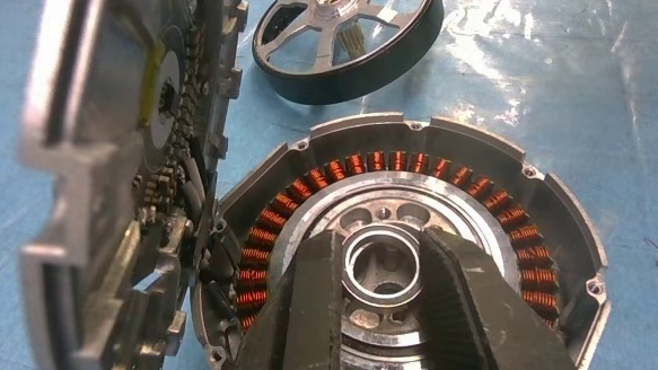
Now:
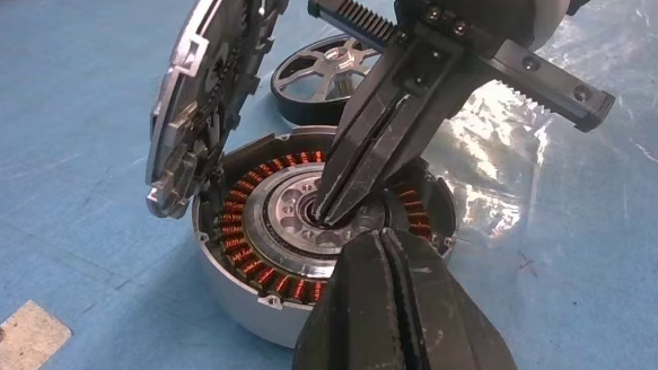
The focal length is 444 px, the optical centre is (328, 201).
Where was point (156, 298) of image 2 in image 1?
out of view
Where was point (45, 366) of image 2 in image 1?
out of view
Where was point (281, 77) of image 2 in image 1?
[265, 41]
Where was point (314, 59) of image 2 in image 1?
[303, 6]
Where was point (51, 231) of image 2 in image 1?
[8, 340]
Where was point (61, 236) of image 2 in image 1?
[23, 344]
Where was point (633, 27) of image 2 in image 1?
out of view
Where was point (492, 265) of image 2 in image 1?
[619, 272]
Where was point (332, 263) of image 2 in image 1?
[419, 360]
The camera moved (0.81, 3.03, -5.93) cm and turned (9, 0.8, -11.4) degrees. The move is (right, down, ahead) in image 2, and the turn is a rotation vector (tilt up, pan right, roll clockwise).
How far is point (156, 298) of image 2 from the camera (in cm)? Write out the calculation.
In image 1: out of view, so can't triangulate
Depth by eye ≈ 16.5 cm
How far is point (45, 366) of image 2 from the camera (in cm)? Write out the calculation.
In image 1: out of view, so can't triangulate
Depth by eye ≈ 14.4 cm
